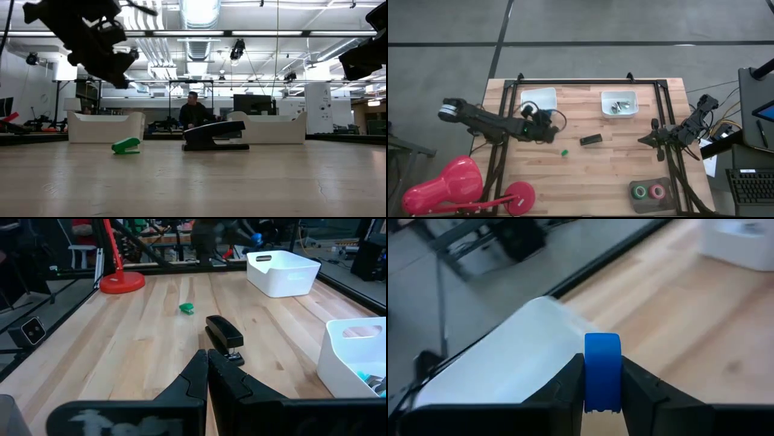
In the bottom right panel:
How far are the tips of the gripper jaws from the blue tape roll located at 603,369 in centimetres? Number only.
2.0
